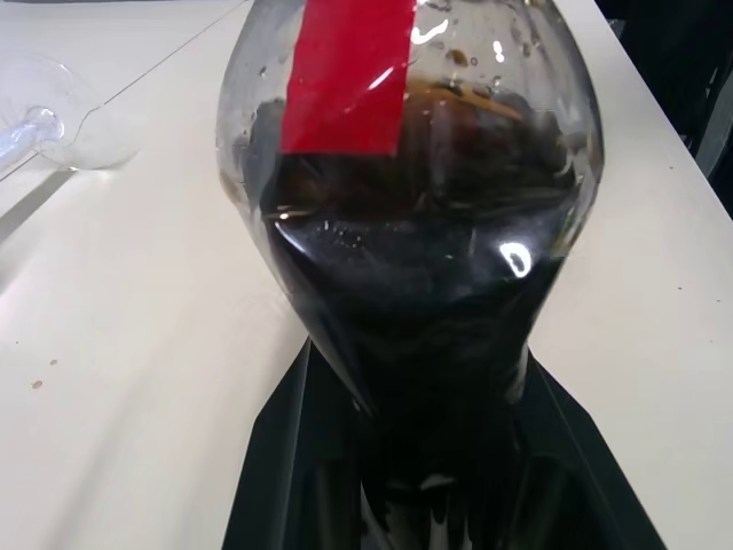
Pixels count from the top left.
1. From point column 364, row 23, how far is point column 662, row 143, in centimeters? Number only.
23.8
2. So which is further, point column 62, row 234 or point column 263, row 430?
point column 62, row 234
3. What is the distance between the camera and point column 415, row 486, in centimeters? Number only.
6.6
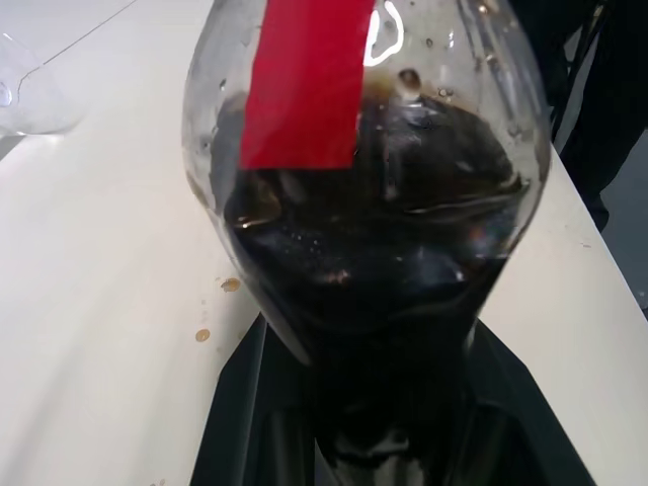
4. From point column 138, row 293, how far is point column 217, row 432, in centimeters? Number only.
11.8
5. So which is further, point column 285, row 352 or point column 134, row 470?
point column 134, row 470
6. What is the distance between the camera and point column 100, row 307, in centimeters? Number only.
15.7
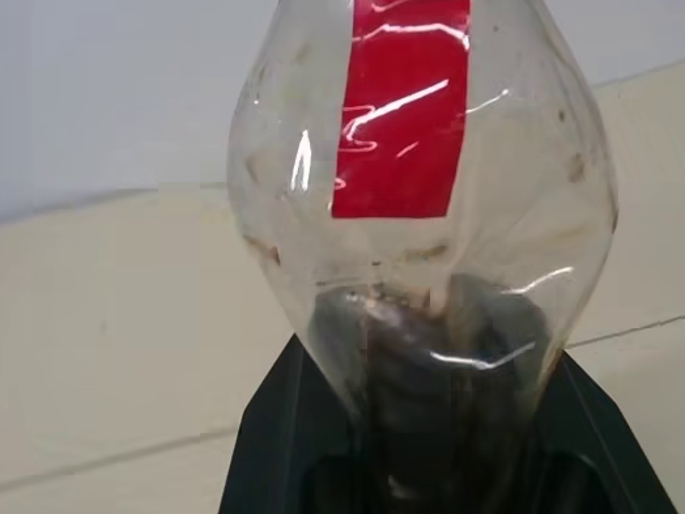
7. From point column 564, row 458, how far is point column 319, row 376, in centimeters? Number only.
3.2
8. So which is further, point column 564, row 458 or point column 17, row 483?
point column 17, row 483
9. What is the distance between the camera and point column 336, row 399, in centimeters? Number only.
6.6
